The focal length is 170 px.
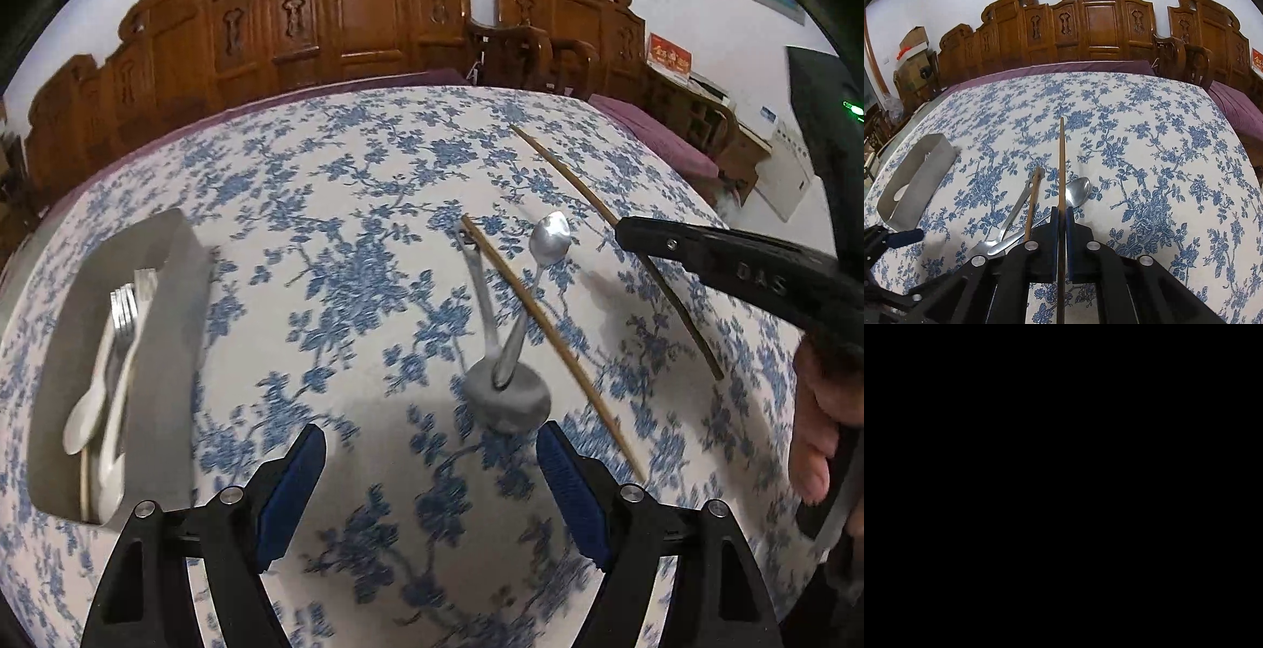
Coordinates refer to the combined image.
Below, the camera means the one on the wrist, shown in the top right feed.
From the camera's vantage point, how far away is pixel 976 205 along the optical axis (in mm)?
210

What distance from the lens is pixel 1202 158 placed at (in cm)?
20.0

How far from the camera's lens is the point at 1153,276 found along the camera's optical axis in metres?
0.052

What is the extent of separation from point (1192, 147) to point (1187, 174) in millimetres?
65

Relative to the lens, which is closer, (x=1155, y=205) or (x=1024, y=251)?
(x=1024, y=251)

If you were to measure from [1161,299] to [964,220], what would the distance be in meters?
0.236

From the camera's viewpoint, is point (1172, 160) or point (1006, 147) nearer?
point (1172, 160)

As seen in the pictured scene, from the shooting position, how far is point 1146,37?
0.759 meters

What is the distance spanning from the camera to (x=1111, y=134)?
0.263 meters

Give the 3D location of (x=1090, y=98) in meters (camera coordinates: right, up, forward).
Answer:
(0.060, 0.143, 0.357)

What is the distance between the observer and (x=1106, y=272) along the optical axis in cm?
5.8

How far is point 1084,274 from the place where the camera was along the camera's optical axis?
0.062 meters

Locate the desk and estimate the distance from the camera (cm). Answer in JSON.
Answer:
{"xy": [1159, 139], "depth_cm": 24.1}

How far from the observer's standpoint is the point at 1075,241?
0.081m

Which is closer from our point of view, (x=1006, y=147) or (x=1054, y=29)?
(x=1006, y=147)

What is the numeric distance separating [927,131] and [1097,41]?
1.061 m

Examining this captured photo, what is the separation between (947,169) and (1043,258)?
0.297 meters

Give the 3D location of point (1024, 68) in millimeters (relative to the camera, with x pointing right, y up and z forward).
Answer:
(-285, 694, 1086)
